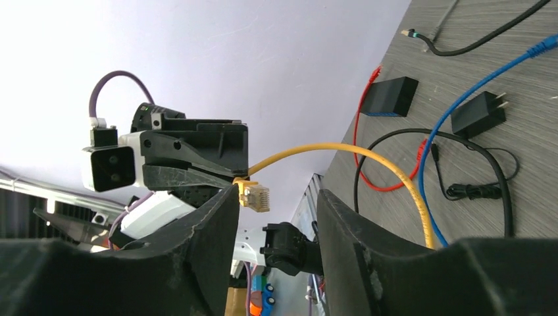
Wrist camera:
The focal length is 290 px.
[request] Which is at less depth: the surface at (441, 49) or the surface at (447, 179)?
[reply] the surface at (447, 179)
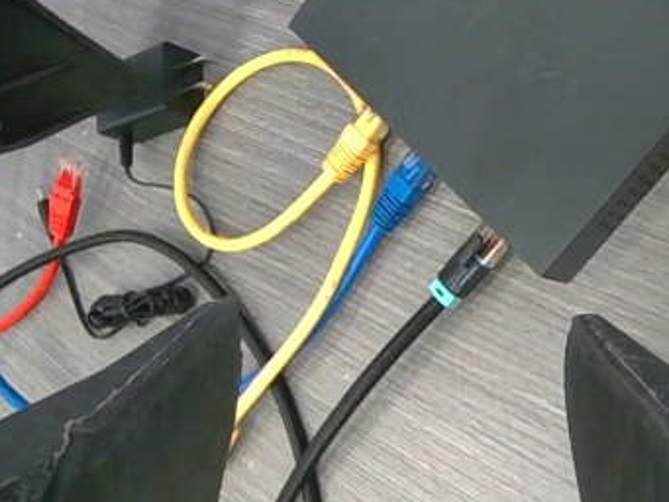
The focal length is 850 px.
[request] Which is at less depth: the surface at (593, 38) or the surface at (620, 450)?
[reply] the surface at (620, 450)
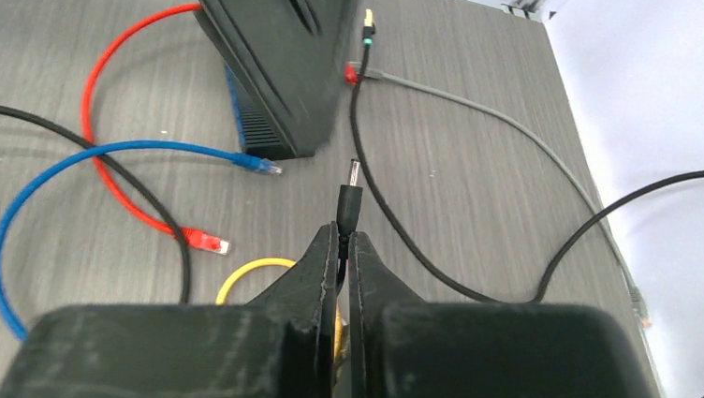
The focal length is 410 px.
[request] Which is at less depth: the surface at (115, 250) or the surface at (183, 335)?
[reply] the surface at (183, 335)
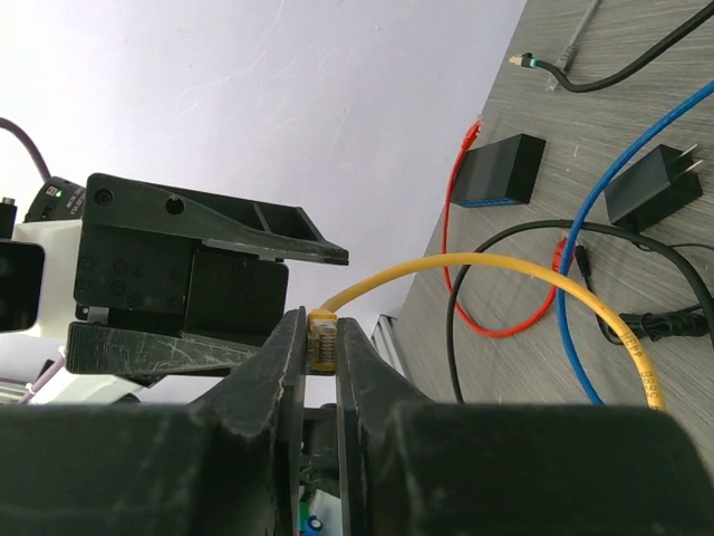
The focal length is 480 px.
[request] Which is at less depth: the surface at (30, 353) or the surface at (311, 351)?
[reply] the surface at (311, 351)
